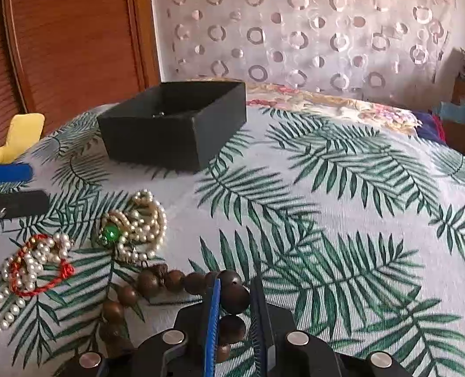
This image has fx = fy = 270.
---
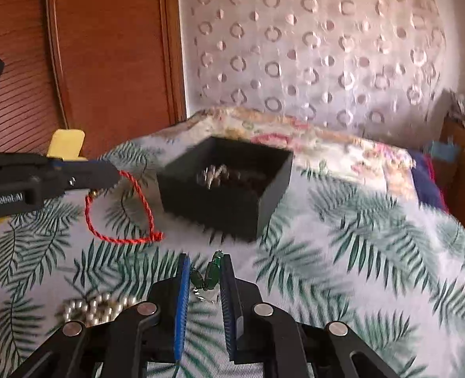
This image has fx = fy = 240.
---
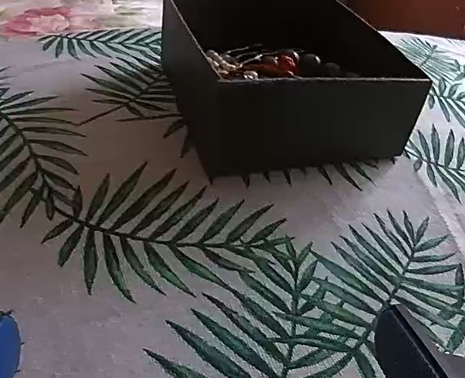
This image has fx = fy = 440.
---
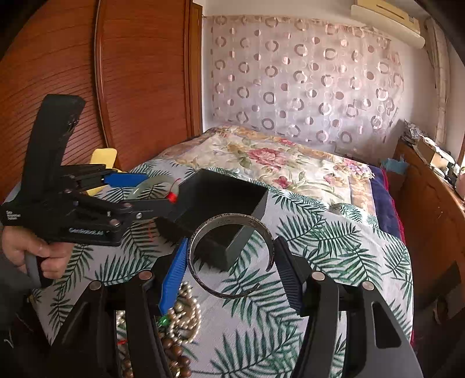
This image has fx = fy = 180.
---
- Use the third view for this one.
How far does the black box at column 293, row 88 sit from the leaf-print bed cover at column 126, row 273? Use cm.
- Looks like 10.9 cm.
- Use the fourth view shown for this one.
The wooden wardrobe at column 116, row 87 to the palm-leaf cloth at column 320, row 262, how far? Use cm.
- I get 107.0 cm.
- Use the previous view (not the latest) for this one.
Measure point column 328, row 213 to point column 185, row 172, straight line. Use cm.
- I'd say 7.5 cm.
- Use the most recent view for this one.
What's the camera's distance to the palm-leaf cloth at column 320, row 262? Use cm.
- Roughly 22.3 cm.
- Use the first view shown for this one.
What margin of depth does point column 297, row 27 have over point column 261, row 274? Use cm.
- Roughly 156.3 cm.
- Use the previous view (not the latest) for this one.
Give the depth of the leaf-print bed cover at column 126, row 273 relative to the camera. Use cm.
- Depth: 17.5 cm.
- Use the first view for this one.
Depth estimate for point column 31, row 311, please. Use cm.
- Estimated at 13.8 cm.
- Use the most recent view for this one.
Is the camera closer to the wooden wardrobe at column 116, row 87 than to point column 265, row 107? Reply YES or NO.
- YES.
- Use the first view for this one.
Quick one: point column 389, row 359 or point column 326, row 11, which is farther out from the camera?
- Point column 326, row 11 is further.
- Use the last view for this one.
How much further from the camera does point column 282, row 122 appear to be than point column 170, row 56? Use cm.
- It's 101.0 cm deeper.
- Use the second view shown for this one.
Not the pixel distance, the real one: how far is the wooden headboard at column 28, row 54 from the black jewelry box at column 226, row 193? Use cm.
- It comes to 92.3 cm.
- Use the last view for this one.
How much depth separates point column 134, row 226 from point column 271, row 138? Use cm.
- Depth difference is 108.4 cm.
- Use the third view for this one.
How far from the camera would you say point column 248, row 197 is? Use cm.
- Point column 248, row 197 sits about 21.9 cm away.
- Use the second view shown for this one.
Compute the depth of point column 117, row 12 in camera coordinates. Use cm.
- Close to 81.5 cm.
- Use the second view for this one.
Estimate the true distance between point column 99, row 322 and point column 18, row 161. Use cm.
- 14.9 cm or so.
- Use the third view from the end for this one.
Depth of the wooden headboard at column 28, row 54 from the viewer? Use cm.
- 54.2 cm, roughly.
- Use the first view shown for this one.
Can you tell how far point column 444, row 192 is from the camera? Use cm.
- Roughly 21.2 cm from the viewpoint.
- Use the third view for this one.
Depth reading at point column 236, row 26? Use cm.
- It's roughly 29.4 cm from the lens.
